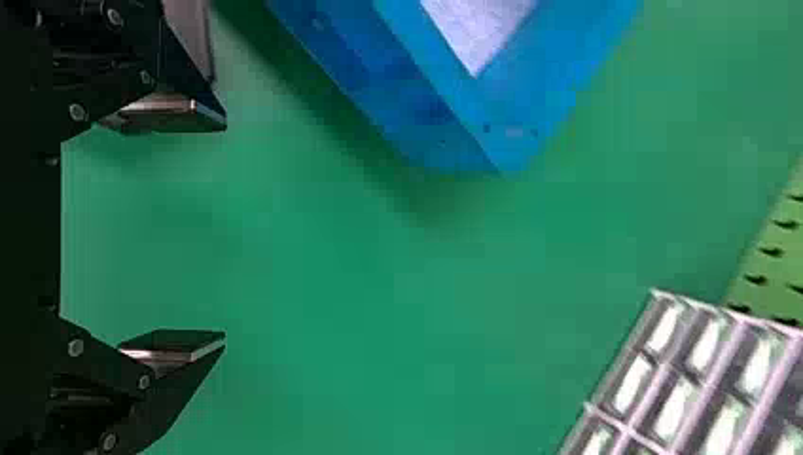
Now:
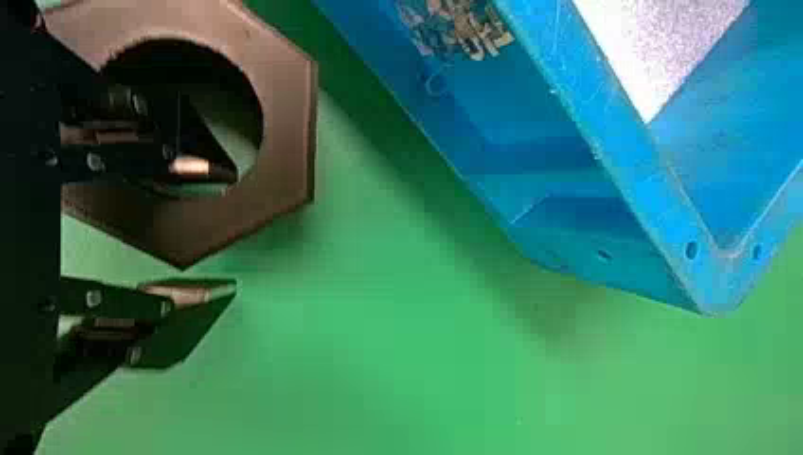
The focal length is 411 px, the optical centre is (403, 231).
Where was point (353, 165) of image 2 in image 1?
[261, 89]
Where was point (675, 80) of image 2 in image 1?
[511, 21]
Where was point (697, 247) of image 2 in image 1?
[491, 126]
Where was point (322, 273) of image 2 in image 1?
[244, 176]
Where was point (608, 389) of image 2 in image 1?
[478, 265]
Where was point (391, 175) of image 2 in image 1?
[293, 97]
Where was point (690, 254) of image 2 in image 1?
[486, 130]
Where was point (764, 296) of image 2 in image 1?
[593, 193]
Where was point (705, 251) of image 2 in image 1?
[497, 129]
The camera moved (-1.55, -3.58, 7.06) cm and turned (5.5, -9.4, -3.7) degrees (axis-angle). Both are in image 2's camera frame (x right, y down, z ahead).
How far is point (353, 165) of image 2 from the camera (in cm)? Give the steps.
Match in image 1: (261, 89)
Lens distortion: small
Without the rotation = (261, 89) rotated by (-5.5, 9.4, 3.7) degrees = (343, 130)
Shift in y = 130 − 165 = -35 px
Pixels from centre = 130 − 231 = -101 px
Depth = (focal length × move down − pixels from centre × move ahead) ÷ shift = (411 × (-3.58) − (-101) × 7.06) ÷ (-35) = (-1471.38 − (-713.06)) ÷ (-35) = -758.32 ÷ (-35) = 21.7 cm
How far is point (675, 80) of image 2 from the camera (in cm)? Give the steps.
Match in image 1: (511, 21)
Lens distortion: small
Without the rotation = (511, 21) rotated by (-5.5, 9.4, 3.7) degrees = (593, 67)
Shift in x = 593 − 675 = -82 px
Pixels from centre = 593 − 403 = 190 px
Depth = (focal length × move right − pixels from centre × move ahead) ÷ shift = (411 × (-1.55) − 190 × 7.06) ÷ (-82) = (-637.05 − 1341.4) ÷ (-82) = -1978.45 ÷ (-82) = 24.1 cm
